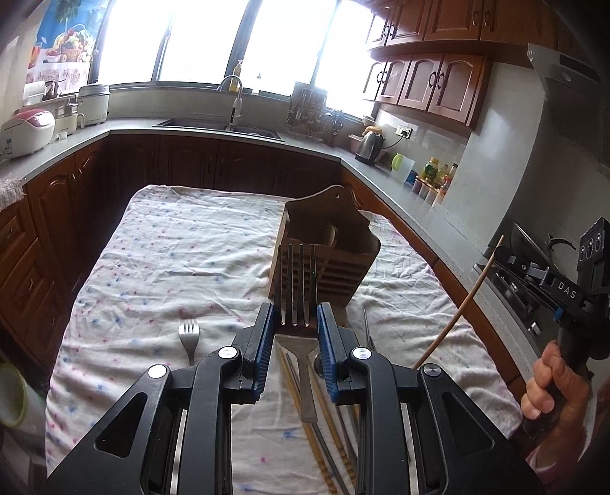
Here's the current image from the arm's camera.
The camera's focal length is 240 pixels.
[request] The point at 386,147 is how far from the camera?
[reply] 1.686 m
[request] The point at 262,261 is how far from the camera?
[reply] 0.446 m
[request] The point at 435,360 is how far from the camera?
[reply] 0.335 m
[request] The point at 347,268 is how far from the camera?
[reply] 0.351 m
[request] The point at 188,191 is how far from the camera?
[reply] 0.574 m
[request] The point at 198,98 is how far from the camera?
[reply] 1.386 m
